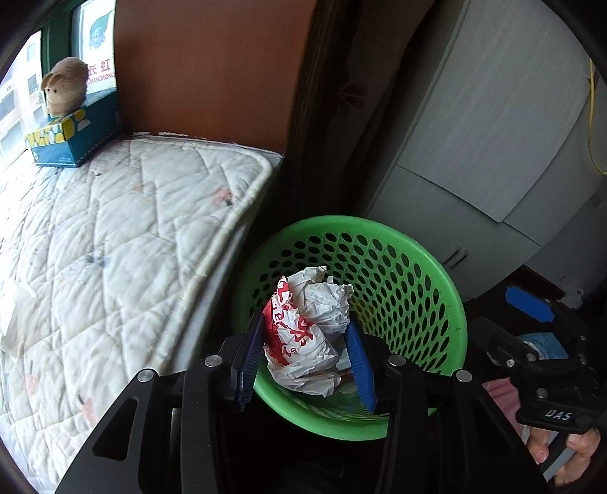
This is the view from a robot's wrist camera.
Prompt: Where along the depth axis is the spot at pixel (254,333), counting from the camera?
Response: ~9.4 cm

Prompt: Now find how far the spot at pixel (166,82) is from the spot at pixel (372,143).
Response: ~52.2 cm

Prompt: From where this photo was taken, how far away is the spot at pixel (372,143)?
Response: ~56.1 cm

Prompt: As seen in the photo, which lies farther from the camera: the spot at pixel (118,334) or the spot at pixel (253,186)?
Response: the spot at pixel (253,186)

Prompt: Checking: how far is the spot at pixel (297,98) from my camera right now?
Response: ~21.6 cm

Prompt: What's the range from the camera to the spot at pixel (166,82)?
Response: ~20.2 cm

